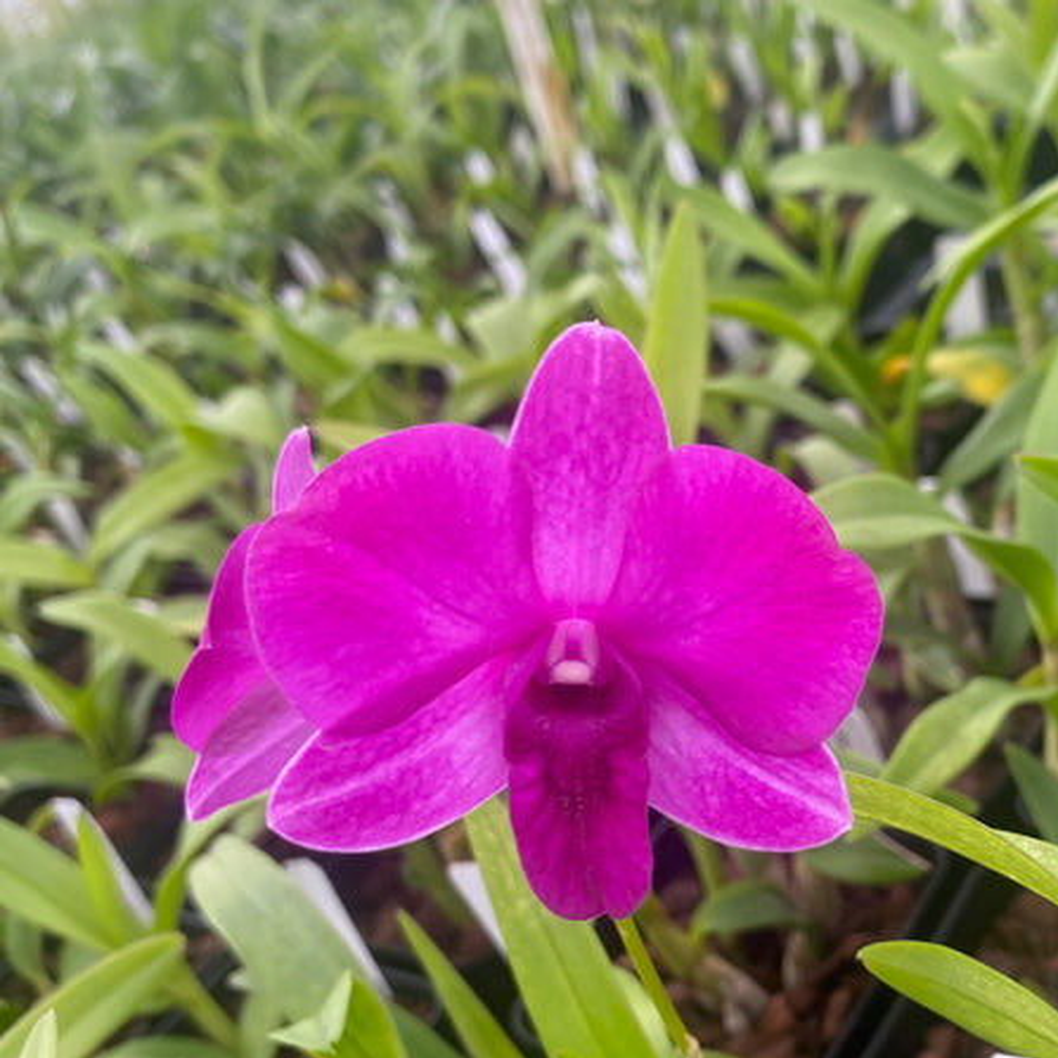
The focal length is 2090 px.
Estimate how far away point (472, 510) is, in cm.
23.7
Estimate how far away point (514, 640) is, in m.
0.247
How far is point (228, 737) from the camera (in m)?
0.257
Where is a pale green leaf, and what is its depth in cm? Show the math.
Position in the image: (680, 327)
Edges: (678, 443), (680, 204)
Span in pixels = √((680 - 678)² + (443 - 204)²) = 239 px
Physical span ≈ 3.7 cm
Depth = focal length × physical span / span in pixels = 2090 × 3.7 / 239 = 32.4 cm
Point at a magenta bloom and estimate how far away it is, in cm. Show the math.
Position in the image: (559, 637)
Edges: (214, 623), (872, 652)
Span in pixels = √((872 - 214)² + (652 - 623)²) = 659 px
Physical span ≈ 7.6 cm
Depth = focal length × physical span / span in pixels = 2090 × 7.6 / 659 = 24.1 cm
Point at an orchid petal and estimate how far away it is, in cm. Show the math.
Position in the image: (744, 600)
Edges: (656, 469), (834, 727)
Span in pixels = √((834 - 656)² + (727 - 469)²) = 313 px
Physical span ≈ 3.6 cm
Depth = focal length × physical span / span in pixels = 2090 × 3.6 / 313 = 24.0 cm
